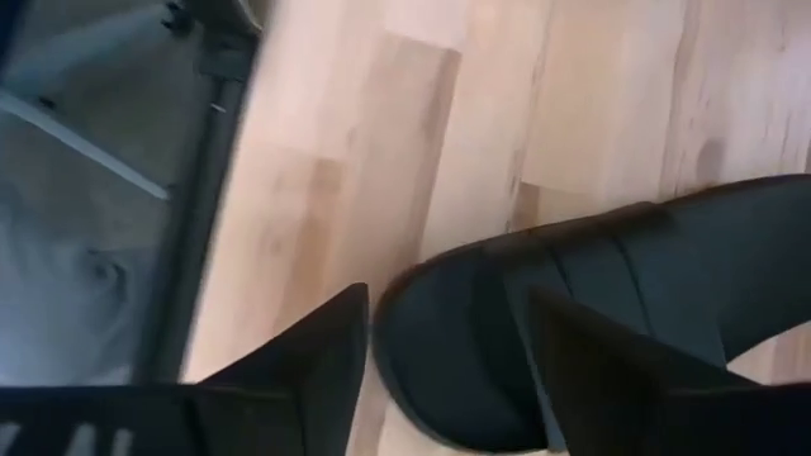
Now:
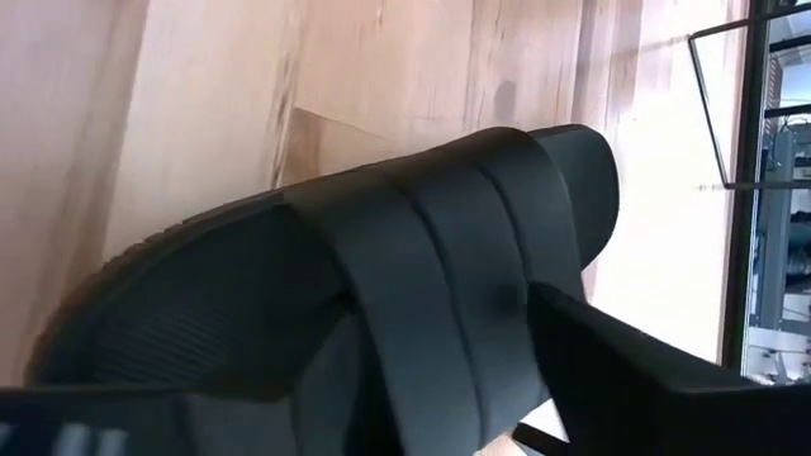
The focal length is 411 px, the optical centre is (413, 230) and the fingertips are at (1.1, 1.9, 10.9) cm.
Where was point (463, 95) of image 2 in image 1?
[660, 159]
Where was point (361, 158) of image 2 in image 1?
[567, 211]
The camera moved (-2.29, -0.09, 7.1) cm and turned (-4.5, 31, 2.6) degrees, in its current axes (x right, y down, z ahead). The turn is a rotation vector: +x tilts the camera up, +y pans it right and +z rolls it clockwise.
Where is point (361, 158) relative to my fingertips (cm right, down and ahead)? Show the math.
Match in image 1: (567, 211)
Lens distortion: small
With the camera's turn undone = (567, 211) rotated by (4.5, -31, -2.6) degrees = (336, 178)
Disparity in x = 336 - 361 = -25 px
Pixels from centre = 336 - 413 = -77 px
Depth = (focal length * move right - pixels from centre * move ahead) / disparity = (411 * (-2.29) - (-77) * 7.1) / (-25) = (-941.19 - (-546.7)) / (-25) = -394.49 / (-25) = 15.8 cm
Right of the camera = (x - centre x) * depth / focal length = (361 - 413) * 15.8 / 411 = -2.0 cm
Down from the camera = (y - centre y) * depth / focal length = (158 - 230) * 15.8 / 411 = -2.8 cm
Offset = (right, down, depth) - fingertips = (-2.0, -2.8, 15.8) - (1.1, 1.9, 10.9) = (-3.1, -4.7, 4.9) cm
Between the fingers? no
